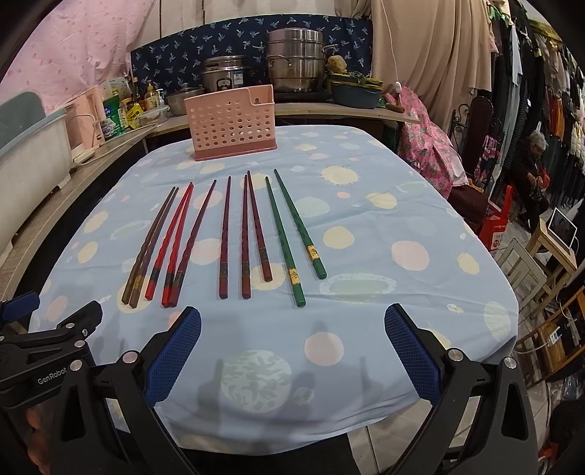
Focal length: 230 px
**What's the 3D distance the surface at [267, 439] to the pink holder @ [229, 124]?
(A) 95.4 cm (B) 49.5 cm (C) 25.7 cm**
B

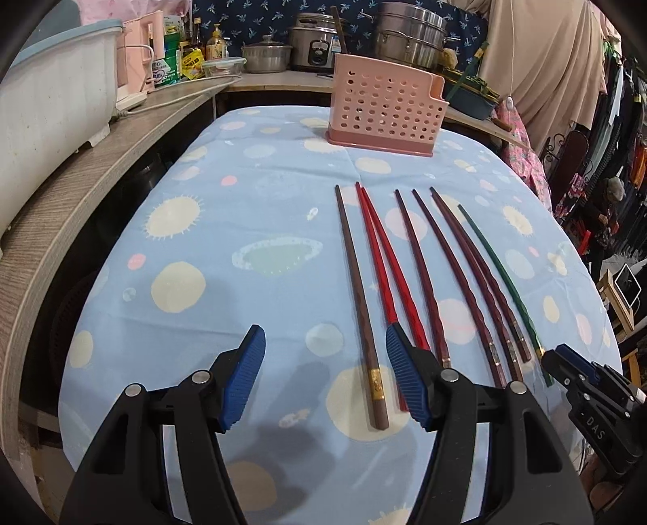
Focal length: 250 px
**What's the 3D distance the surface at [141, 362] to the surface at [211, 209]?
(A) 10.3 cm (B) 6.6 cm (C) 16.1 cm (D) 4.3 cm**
C

